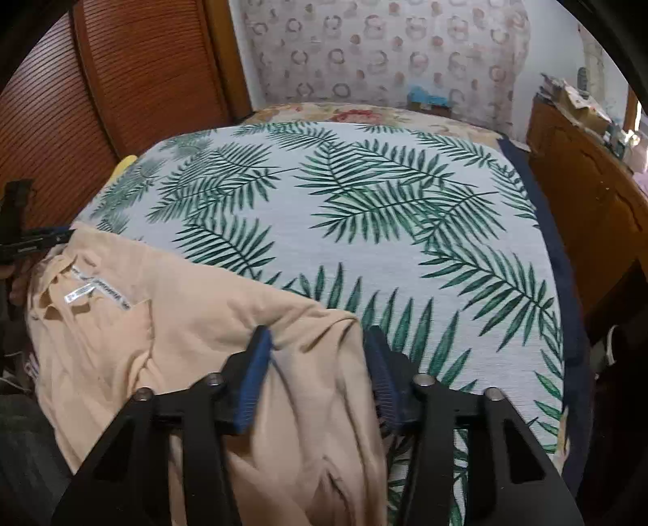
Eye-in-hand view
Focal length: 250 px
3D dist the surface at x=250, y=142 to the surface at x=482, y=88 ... 193.4 cm
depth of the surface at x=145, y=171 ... 34.1 cm
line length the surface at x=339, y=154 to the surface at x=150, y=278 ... 22.3 cm
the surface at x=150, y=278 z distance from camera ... 15.1 cm
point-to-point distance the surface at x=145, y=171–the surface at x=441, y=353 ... 48.3 cm
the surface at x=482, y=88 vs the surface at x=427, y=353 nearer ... the surface at x=427, y=353
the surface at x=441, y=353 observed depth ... 11.4 cm
